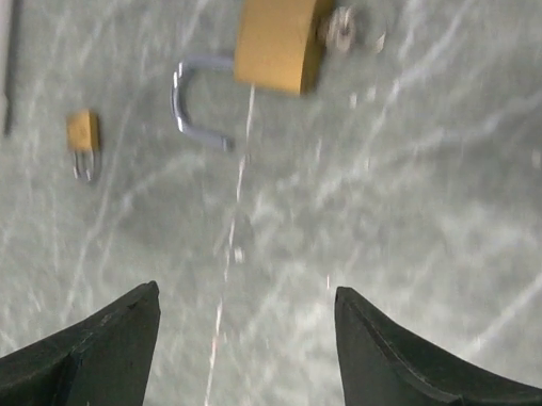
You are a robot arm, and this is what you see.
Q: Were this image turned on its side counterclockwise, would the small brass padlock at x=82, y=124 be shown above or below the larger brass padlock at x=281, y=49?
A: below
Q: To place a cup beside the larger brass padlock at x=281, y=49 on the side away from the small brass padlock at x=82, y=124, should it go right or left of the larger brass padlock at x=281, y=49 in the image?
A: right
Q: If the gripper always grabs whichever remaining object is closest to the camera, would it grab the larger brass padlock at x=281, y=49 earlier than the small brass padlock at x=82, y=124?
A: yes
